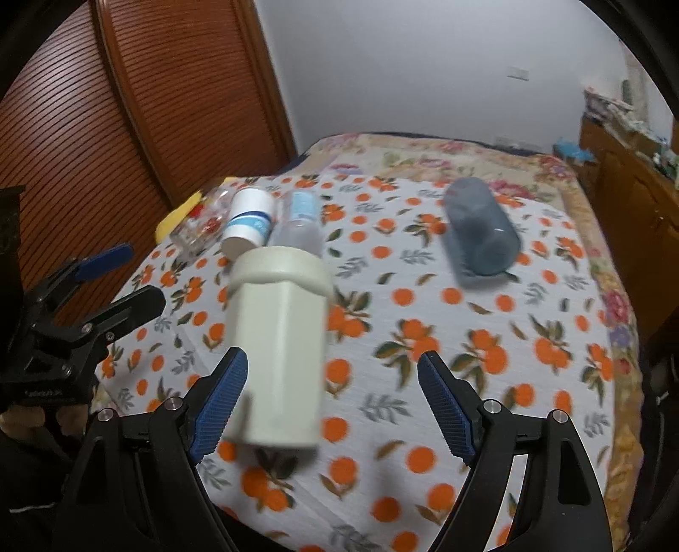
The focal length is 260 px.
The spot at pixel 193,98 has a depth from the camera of 719 millimeters.
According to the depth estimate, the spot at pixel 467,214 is 233 millimeters from the camera.
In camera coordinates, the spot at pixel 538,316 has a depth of 196 millimeters.
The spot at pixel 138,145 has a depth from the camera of 608 millimeters.
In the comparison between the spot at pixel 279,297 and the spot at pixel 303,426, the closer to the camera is the spot at pixel 303,426.
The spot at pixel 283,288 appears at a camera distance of 172 millimeters.
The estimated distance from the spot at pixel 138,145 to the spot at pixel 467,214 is 957 millimeters.
